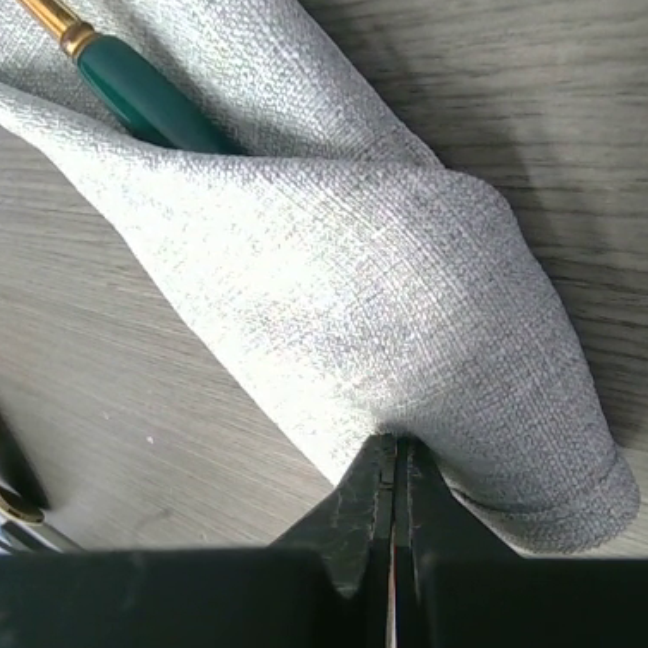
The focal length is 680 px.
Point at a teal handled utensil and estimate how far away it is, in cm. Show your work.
Location: (150, 109)
Endpoints: (86, 82), (125, 42)
Apparent span = √((125 - 86)² + (82 - 42)²) = 56 px
Physical span ≈ 1.1 cm
Depth = focal length · physical span / apparent span = 680 · 1.1 / 56 = 13.4 cm
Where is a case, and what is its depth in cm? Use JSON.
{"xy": [373, 255], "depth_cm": 11.3}
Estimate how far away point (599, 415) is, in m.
0.124
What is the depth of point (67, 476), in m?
0.410
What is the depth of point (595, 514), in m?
0.123
